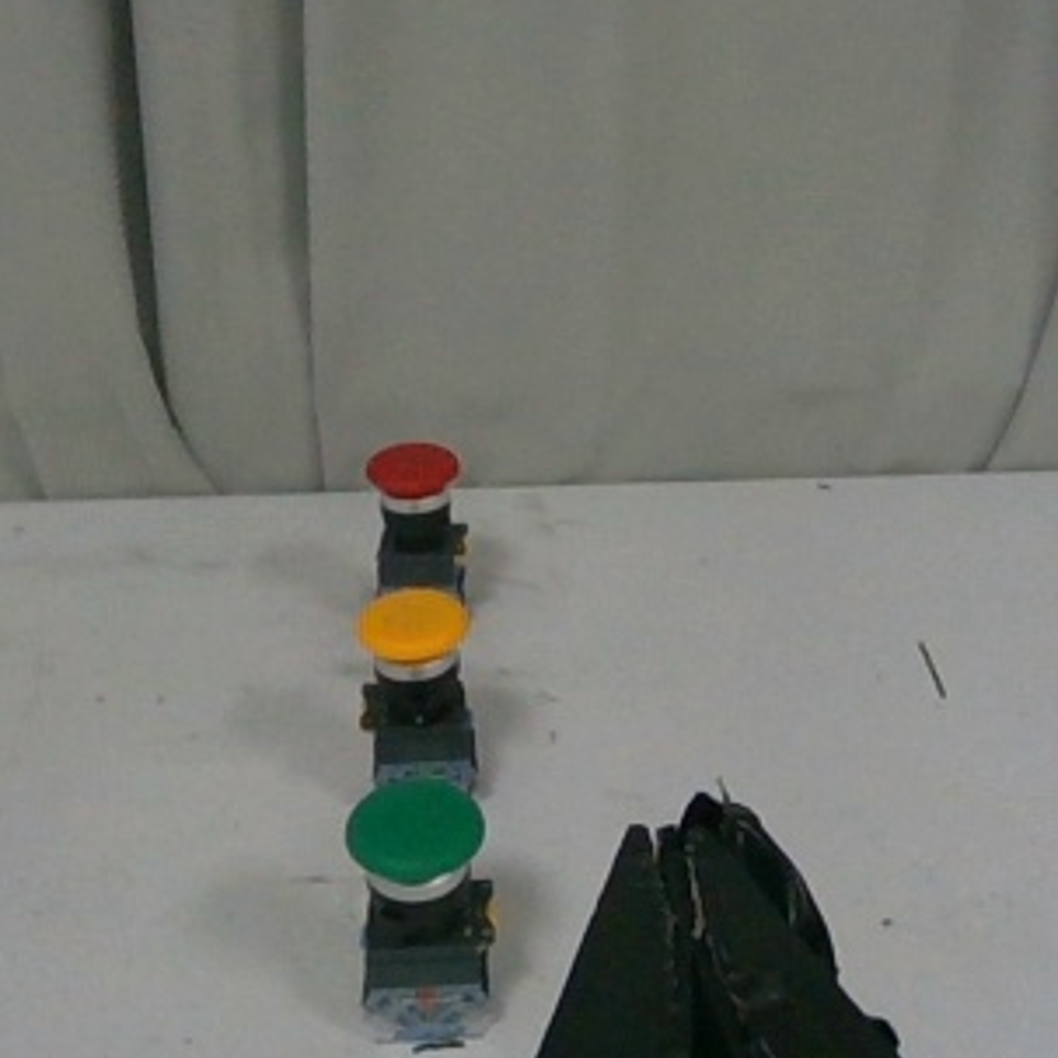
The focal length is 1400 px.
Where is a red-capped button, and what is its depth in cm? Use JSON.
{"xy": [410, 469], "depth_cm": 56.9}
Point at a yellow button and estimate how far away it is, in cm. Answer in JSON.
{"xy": [417, 626], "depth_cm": 46.7}
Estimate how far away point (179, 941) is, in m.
0.451
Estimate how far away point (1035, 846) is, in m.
0.476
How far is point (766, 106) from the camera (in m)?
0.578
